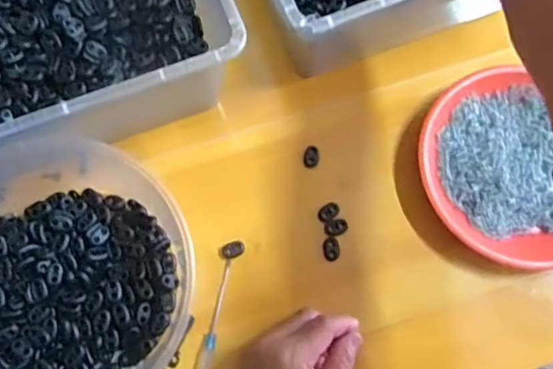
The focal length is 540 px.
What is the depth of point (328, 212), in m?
0.521
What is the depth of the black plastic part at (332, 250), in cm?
51.4
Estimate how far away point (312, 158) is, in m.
0.533
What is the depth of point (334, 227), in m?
0.514
